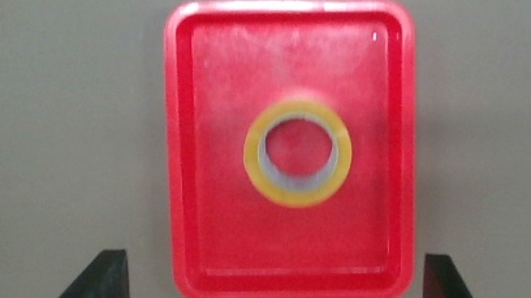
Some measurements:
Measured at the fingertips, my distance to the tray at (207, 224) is 0.438 m.
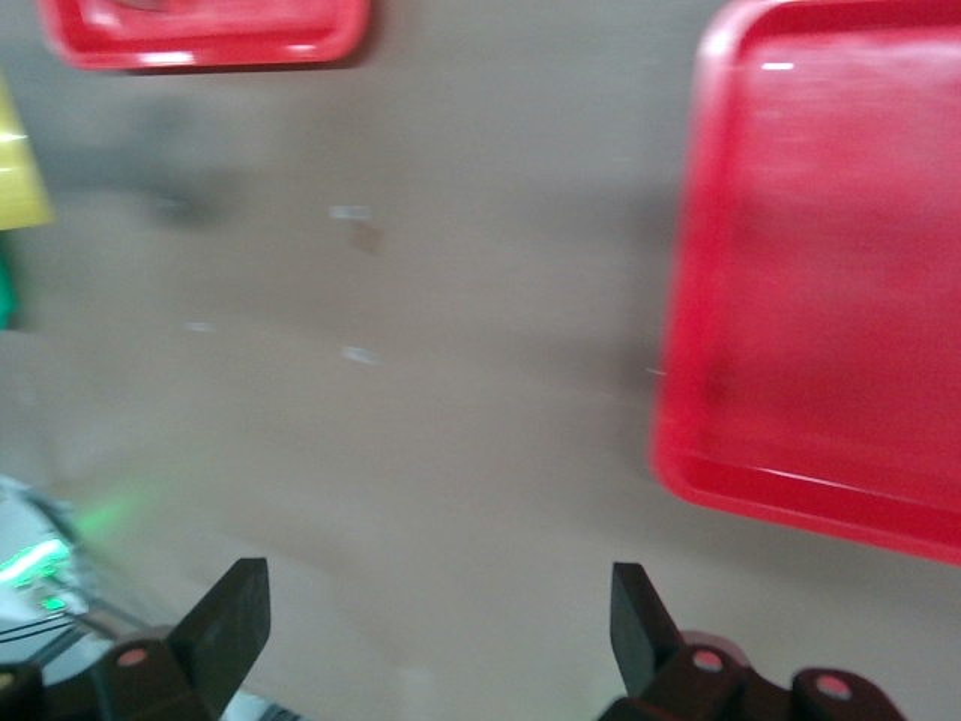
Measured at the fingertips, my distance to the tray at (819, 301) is 0.323 m.
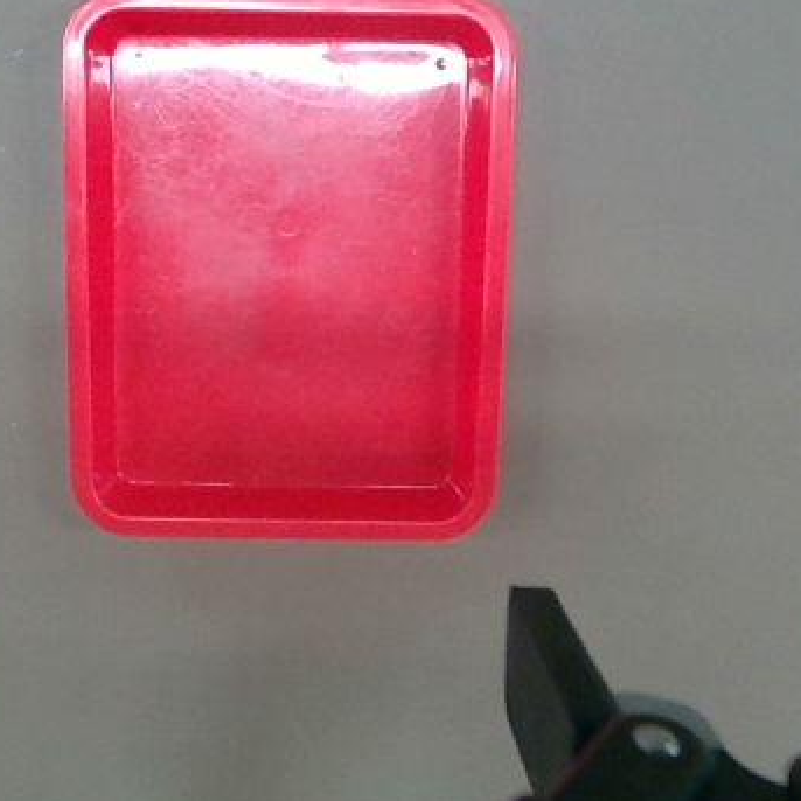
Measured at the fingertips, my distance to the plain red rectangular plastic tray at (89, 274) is 0.404 m.
